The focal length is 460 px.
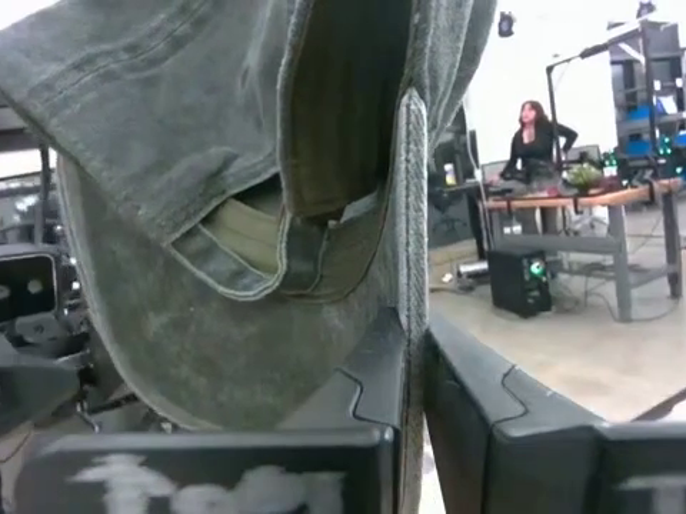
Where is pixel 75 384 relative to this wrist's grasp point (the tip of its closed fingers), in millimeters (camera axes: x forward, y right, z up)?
(123, -146, -43)

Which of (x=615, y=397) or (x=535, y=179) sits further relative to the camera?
(x=535, y=179)

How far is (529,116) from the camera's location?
3.723 meters

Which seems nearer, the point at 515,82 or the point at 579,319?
the point at 579,319

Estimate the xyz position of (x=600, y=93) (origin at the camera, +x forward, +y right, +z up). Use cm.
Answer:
(418.9, 242.9, 154.2)

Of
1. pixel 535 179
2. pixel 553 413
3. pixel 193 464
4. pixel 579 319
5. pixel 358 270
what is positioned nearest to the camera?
pixel 193 464

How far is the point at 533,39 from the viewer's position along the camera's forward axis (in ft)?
14.226

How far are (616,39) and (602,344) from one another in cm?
297.8

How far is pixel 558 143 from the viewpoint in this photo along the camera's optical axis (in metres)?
3.605

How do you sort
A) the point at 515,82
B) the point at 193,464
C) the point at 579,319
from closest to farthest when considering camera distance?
the point at 193,464
the point at 579,319
the point at 515,82

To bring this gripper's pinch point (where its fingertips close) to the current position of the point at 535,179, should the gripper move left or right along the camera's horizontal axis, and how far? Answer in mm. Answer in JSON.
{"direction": "right", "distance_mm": 1589}

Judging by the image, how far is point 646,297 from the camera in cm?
336.6

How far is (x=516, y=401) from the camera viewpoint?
63mm

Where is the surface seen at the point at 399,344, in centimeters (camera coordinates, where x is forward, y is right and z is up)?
(8.5, 1.0, -1.6)

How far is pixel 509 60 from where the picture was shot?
444.8 cm

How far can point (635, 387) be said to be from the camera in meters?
2.228

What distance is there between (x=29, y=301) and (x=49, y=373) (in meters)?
0.097

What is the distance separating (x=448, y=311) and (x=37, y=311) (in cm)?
398.4

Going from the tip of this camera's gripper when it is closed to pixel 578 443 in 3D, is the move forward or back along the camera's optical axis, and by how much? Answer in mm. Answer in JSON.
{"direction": "back", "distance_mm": 70}

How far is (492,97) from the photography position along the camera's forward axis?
4565 millimetres

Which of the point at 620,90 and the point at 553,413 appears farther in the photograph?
the point at 620,90

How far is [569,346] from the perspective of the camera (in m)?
2.863

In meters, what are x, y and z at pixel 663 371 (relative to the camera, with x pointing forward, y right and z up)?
(2.313, 1.685, -0.604)

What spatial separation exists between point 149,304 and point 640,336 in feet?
10.752

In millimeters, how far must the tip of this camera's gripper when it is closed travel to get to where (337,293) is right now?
43

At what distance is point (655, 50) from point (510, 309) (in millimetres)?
2923

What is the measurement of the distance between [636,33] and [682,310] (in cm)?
265.1
